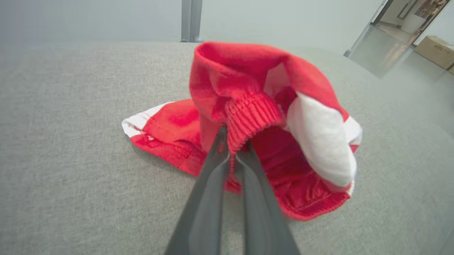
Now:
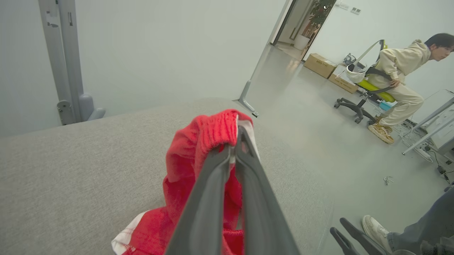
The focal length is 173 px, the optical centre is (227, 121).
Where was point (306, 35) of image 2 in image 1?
[422, 15]
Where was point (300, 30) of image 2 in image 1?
[413, 7]
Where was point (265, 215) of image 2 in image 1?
on the gripper
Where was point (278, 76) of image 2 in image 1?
[378, 58]
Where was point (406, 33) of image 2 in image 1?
out of view
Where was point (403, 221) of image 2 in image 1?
out of view
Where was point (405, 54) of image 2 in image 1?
out of view
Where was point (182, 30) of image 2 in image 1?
out of view
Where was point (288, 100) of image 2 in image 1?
[390, 85]
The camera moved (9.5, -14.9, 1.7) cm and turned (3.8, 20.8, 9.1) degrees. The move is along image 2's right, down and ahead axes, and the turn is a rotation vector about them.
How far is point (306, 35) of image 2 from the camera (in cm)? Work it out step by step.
In image 1: (422, 15)
Lens distortion: too large to triangulate
Estimated depth ≈ 408.1 cm
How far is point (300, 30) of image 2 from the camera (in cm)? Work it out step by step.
In image 1: (413, 7)
Lens distortion: too large to triangulate
Estimated depth ≈ 418.2 cm
